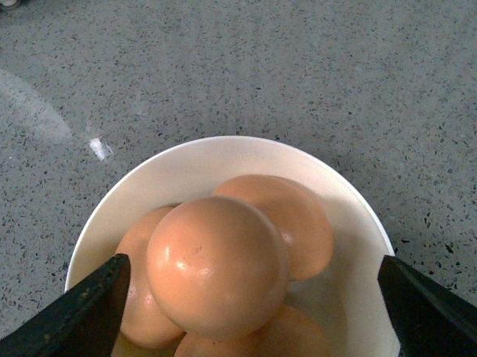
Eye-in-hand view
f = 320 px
Counting only the direction the gripper points, the white bowl at column 217, row 161 is ahead of the jaw tips by 52 mm.
To aim the arm at the white bowl at column 217, row 161, jog it 11 mm to the left and 12 mm up.
For the fingers to line up with the egg at column 217, row 261, the hand should shift 9 mm to the left.
